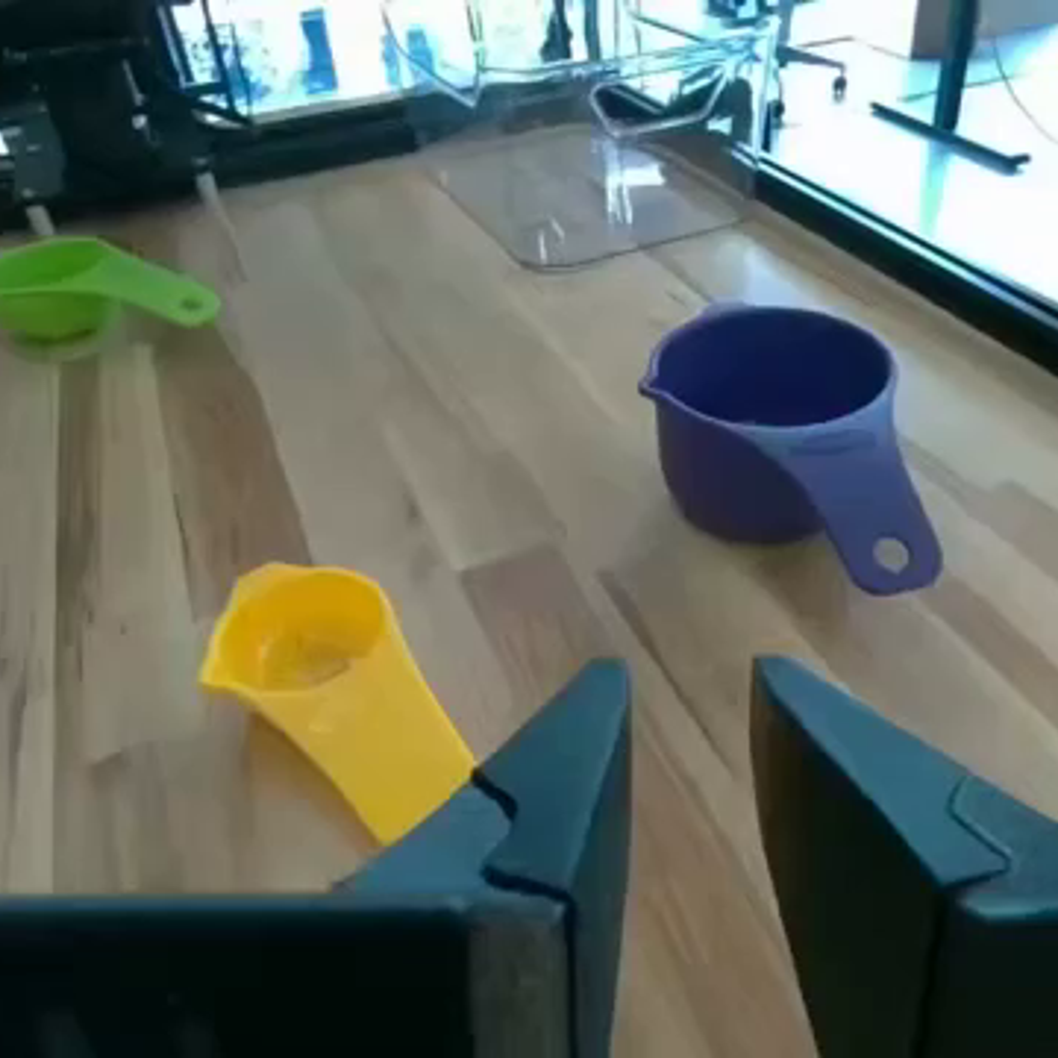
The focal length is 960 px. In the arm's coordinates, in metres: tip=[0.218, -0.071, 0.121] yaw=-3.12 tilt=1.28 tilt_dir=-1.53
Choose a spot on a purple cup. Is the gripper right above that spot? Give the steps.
Purple cup: pixel (771, 383)
Going straight down, the gripper lands: below the picture
Error right in the picture ≈ 0.045 m
Error up in the picture ≈ 0.249 m
Picture right, in the arm's axes = (cos(yaw), sin(yaw)) = (cos(-3.12), sin(-3.12)) = (-1.000, -0.022)
Picture up, in the arm's axes = (-sin(yaw), cos(yaw)) = (0.022, -1.000)
Move = error right · picture right + error up · picture up = 0.045 · (-1.000, -0.022) + 0.249 · (0.022, -1.000) = (-0.040, -0.250) m
Goal = tip + move = (0.218, -0.071) + (-0.040, -0.250) = (0.178, -0.321) m
Length of the move = √((-0.040)² + (-0.250)²) = 0.253 m
Lined up (within 0.02 m)? 0.253 ≥ 0.02, so no
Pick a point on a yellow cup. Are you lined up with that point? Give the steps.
Yellow cup: pixel (307, 650)
Going straight down, the gripper lands: below the picture
Error right in the picture ≈ -0.113 m
Error up in the picture ≈ 0.139 m
Picture right, in the arm's axes = (cos(yaw), sin(yaw)) = (cos(-3.12), sin(-3.12)) = (-1.000, -0.022)
Picture up, in the arm's axes = (-sin(yaw), cos(yaw)) = (0.022, -1.000)
Move = error right · picture right + error up · picture up = -0.113 · (-1.000, -0.022) + 0.139 · (0.022, -1.000) = (0.116, -0.137) m
Goal = tip + move = (0.218, -0.071) + (0.116, -0.137) = (0.334, -0.208) m
Length of the move = √(0.116² + (-0.137)²) = 0.180 m
Lined up (within 0.02 m)? 0.180 ≥ 0.02, so no
